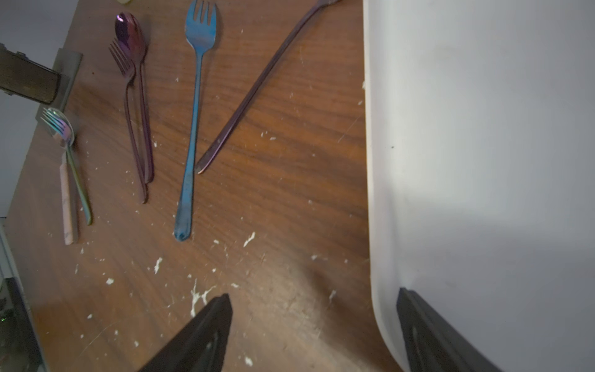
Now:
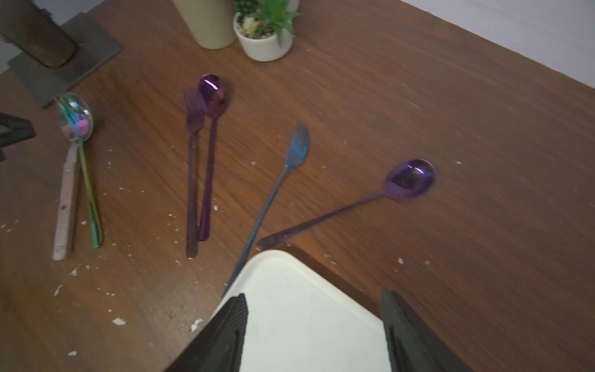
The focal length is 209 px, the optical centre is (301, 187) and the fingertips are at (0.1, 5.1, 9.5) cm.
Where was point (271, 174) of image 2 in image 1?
[193, 78]
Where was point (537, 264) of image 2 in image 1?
out of view
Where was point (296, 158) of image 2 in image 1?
[204, 37]
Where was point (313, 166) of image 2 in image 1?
[230, 39]
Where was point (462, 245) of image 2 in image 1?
out of view
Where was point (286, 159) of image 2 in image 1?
[193, 44]
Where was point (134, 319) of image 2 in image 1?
[117, 275]
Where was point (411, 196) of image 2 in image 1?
out of view
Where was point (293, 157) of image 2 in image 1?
[200, 37]
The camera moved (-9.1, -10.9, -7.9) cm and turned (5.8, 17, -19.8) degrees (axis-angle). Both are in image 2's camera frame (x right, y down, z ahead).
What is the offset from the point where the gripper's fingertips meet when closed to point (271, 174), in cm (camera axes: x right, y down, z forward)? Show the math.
In image 1: (193, 78)
Lens distortion: small
With the camera's turn undone = (193, 78) rotated by (-5.8, -17, 19.8) degrees = (160, 41)
Disparity in y = 41 - 174 = -133 px
Pixels from centre = 41 - 187 = -146 px
Depth = (focal length · move down - pixels from centre · move ahead) / disparity = (209 · (-10.9) - (-146) · (-7.9)) / (-133) = (-2278.1 - 1153.4) / (-133) = -3431.5 / (-133) = 25.8 cm
Right of the camera = (x - centre x) · depth / focal length = (271 - 301) · 25.8 / 209 = -3.7 cm
Down from the camera = (y - centre y) · depth / focal length = (174 - 187) · 25.8 / 209 = -1.6 cm
Offset = (right, down, depth) - fingertips = (-3.7, -1.6, 25.8) - (0.1, 5.1, 9.5) = (-3.8, -6.7, 16.3) cm
Would the fingertips close on that exact spot? no
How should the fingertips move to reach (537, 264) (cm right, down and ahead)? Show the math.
In image 1: out of view, so can't triangulate
Depth ≈ 20.7 cm
Right of the camera ≈ 23.5 cm
Down from the camera ≈ 7.2 cm
Offset = (right, down, depth) - fingertips = (23.5, 7.2, 20.7) - (0.1, 5.1, 9.5) = (23.4, 2.1, 11.2) cm
Would the fingertips close on that exact spot? no
